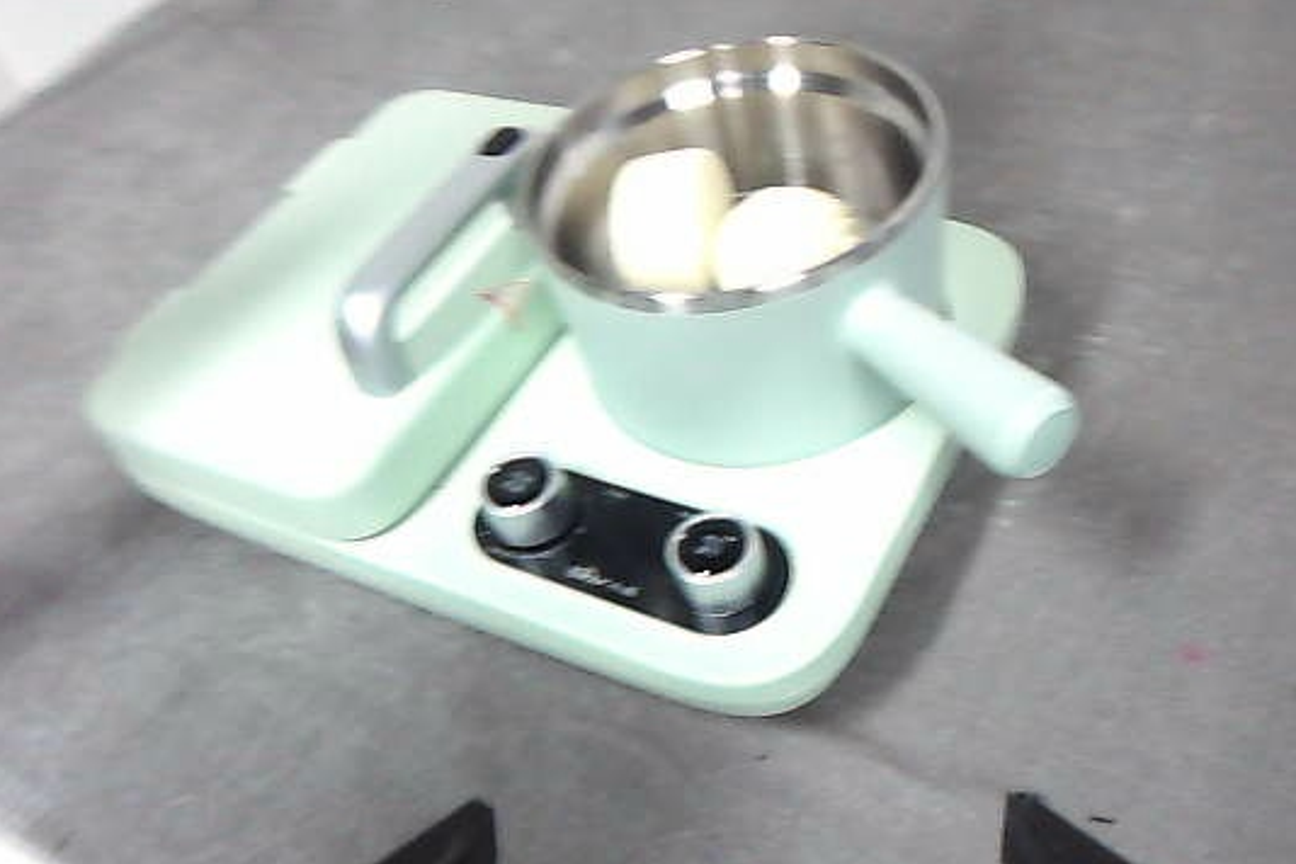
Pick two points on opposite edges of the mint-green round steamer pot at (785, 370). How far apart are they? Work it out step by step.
Physical span ≈ 14.3 cm
Opposite edges: (595, 382), (939, 225)
Apparent span = √((939 − 595)² + (382 − 225)²) = 378 px
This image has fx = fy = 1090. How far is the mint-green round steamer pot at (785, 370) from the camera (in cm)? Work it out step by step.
Distance from the camera = focal length × physical span / apparent span = 1090 × 14.3 / 378 = 41.2 cm
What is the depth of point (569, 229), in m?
0.424
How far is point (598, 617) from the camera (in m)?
0.394
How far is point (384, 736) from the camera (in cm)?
44.4
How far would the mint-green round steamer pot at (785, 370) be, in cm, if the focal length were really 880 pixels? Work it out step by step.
Distance from the camera = focal length × physical span / apparent span = 880 × 14.3 / 378 = 33.3 cm
